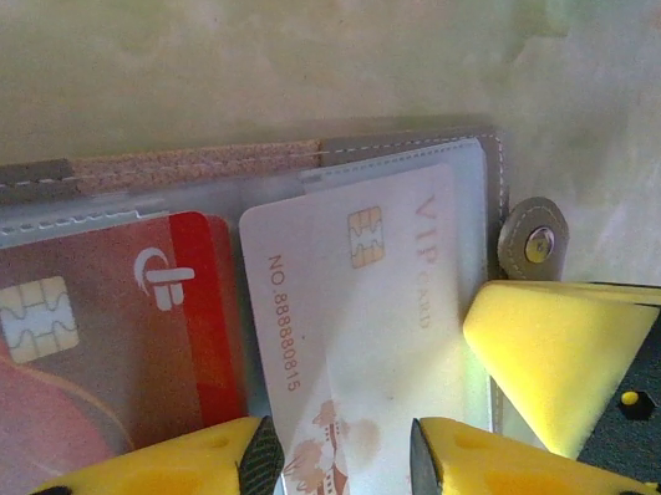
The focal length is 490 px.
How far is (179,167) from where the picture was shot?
0.279 ft

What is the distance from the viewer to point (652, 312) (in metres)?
0.089

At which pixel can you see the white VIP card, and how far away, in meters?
(360, 320), 0.101 meters

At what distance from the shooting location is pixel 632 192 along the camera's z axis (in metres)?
0.180

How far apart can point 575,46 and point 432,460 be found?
13.0 cm

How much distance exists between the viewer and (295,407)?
92mm

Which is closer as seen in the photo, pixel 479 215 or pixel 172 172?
pixel 172 172

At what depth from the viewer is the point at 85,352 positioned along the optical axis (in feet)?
0.235

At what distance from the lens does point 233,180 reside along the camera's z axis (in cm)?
9.1

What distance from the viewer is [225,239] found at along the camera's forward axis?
85mm

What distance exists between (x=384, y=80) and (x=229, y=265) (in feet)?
0.178

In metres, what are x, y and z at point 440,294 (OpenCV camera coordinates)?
(0.026, 0.011, 0.115)

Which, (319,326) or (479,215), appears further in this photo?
(479,215)

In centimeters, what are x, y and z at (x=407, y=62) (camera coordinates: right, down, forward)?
(1.7, -4.2, 11.1)

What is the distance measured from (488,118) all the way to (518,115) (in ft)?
0.042

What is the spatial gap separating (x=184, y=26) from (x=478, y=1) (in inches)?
2.99

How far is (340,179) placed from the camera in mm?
98

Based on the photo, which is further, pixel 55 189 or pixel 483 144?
pixel 483 144
